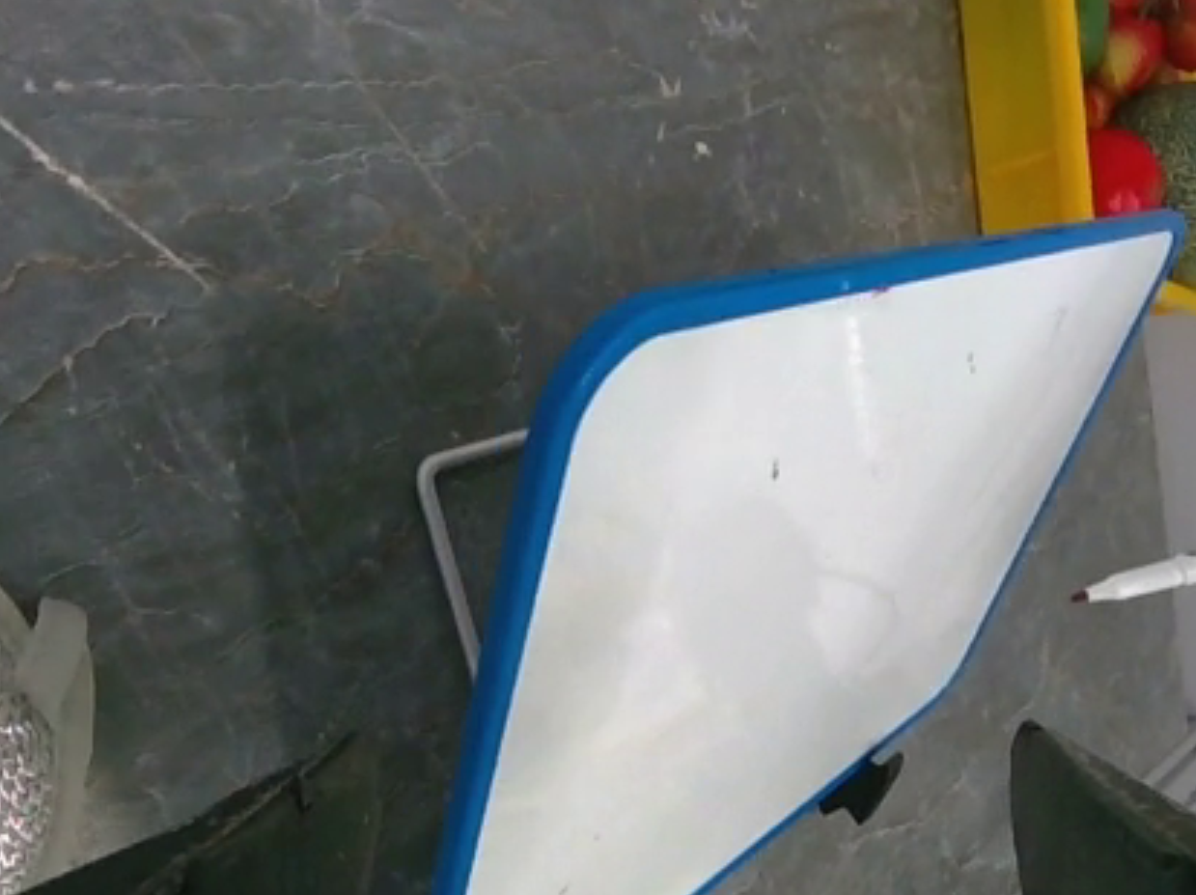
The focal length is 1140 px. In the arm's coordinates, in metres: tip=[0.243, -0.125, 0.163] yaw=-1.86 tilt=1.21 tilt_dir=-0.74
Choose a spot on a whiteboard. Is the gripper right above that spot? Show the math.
Whiteboard: pixel (786, 479)
Going straight down, the gripper lands at: (158, 751)
Error right in the image ~ 0.071 m
Error up in the image ~ 0.055 m
Image right, in the arm's axes = (cos(yaw), sin(yaw)) = (cos(-1.86), sin(-1.86)) = (-0.285, -0.958)
Image up, in the arm's axes = (-sin(yaw), cos(yaw)) = (0.958, -0.285)
Move = error right * image right + error up * image up = 0.071 * (-0.285, -0.958) + 0.055 * (0.958, -0.285) = (0.032, -0.084) m
Target = tip + move = (0.243, -0.125) + (0.032, -0.084) = (0.275, -0.209) m
Length of the move = sqrt(0.032**2 + (-0.084)**2) = 0.090 m
Lined up (within 0.02 m)? 0.090 >= 0.02, so no
